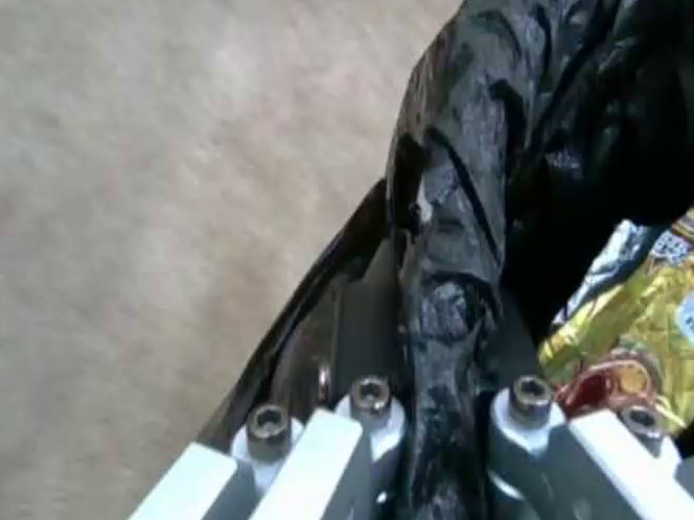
How far is the surface at (x=452, y=486) from where the picture was taken? Answer in a sentence. By my estimate, the surface at (x=452, y=486) is 8.1 centimeters from the camera.
I need to know which of the surface at (x=464, y=70) and the surface at (x=181, y=233) is farther from the camera. Answer in a sentence. Out of the surface at (x=464, y=70) and the surface at (x=181, y=233), the one further from the camera is the surface at (x=181, y=233).
For this photo, is the surface at (x=13, y=86) or the surface at (x=458, y=226) closer to the camera? Answer in a sentence. Looking at the surface at (x=13, y=86) and the surface at (x=458, y=226), what sits nearer the lens is the surface at (x=458, y=226).
From where the camera stands, is the surface at (x=442, y=288) or the surface at (x=81, y=71) closer? Answer in a sentence. In this photo, of the surface at (x=442, y=288) and the surface at (x=81, y=71), the one closer to the camera is the surface at (x=442, y=288).
From the surface at (x=458, y=226), how far is the surface at (x=442, y=288)? Answer in a sentence. A straight line from the surface at (x=458, y=226) to the surface at (x=442, y=288) would be 1.2 centimeters long.
Compute the norm of the vector from the surface at (x=81, y=71) to the surface at (x=452, y=486). Answer in a sentence. As the crow flies, the surface at (x=81, y=71) to the surface at (x=452, y=486) is 58.2 centimeters.
